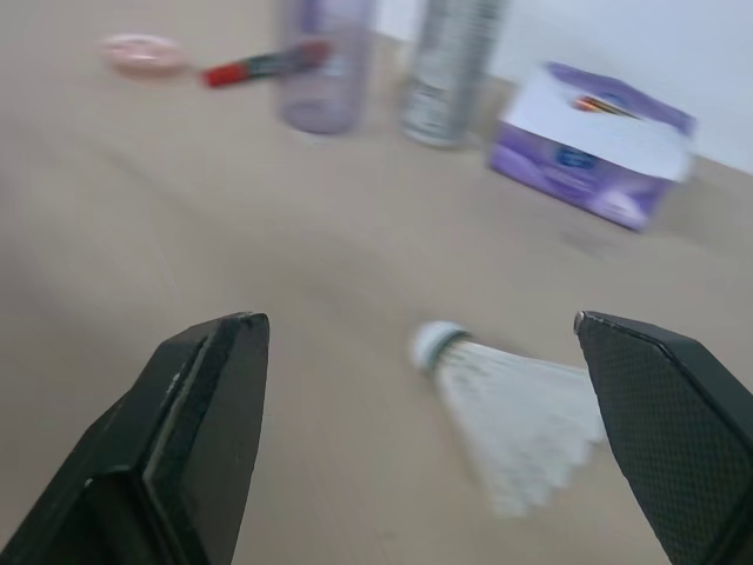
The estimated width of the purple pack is 0.125 metres.
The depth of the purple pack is 0.308 metres.
